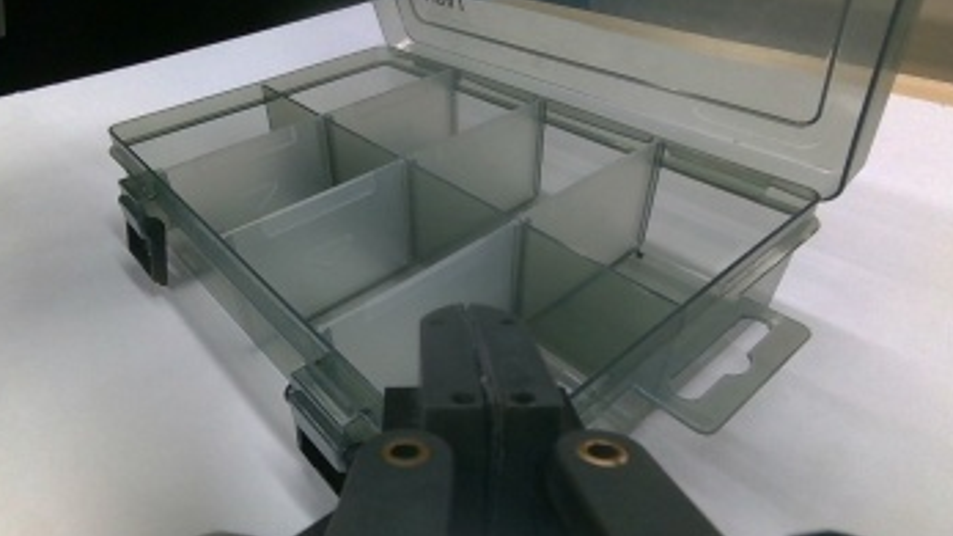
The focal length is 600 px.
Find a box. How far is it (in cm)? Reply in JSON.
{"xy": [561, 163], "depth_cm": 21.9}
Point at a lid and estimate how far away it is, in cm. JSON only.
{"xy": [742, 72], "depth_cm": 15.2}
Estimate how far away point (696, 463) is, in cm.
14.6
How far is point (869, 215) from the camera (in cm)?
21.8
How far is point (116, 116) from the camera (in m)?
0.341
